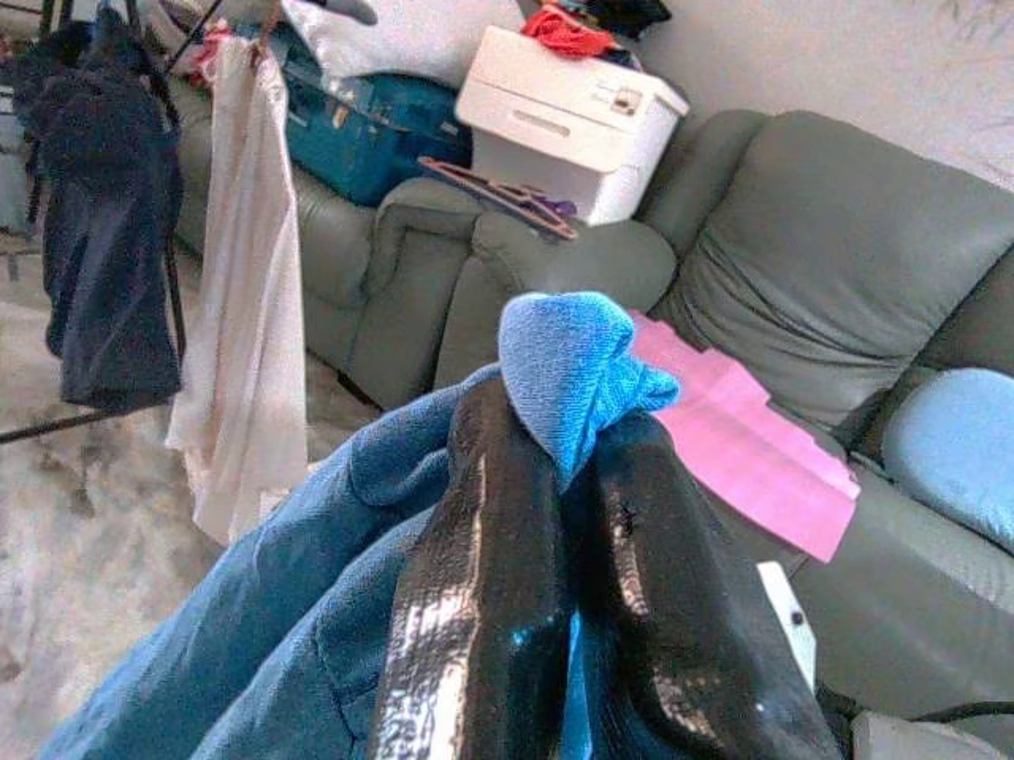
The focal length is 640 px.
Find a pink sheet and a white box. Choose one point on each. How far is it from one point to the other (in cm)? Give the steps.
Pink sheet: at (747, 444), depth ≈ 103.8 cm
White box: at (571, 117), depth ≈ 115.1 cm
Difference in the image plane ≈ 64.1 cm
Depth difference = 115.1 − 103.8 = 11.3 cm
Distance = √(difference in the image plane² + depth difference²) = √(64.1² + 11.3²) = 65.1 cm
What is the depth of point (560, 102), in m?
1.156
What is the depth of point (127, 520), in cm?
100.8
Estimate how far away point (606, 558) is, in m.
0.064
